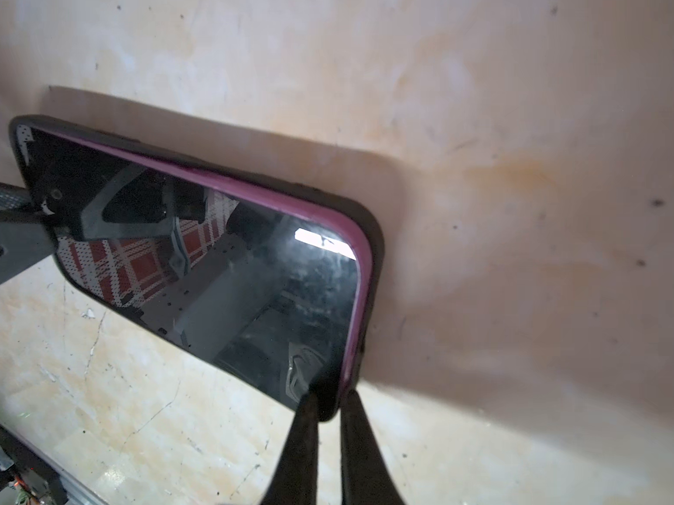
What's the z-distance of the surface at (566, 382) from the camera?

7.5 cm

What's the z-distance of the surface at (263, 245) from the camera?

8.0 cm

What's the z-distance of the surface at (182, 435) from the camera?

17.1 cm

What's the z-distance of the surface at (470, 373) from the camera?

8.4 cm

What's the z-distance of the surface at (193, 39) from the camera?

7.4 cm

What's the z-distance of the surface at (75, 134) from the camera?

9.2 cm

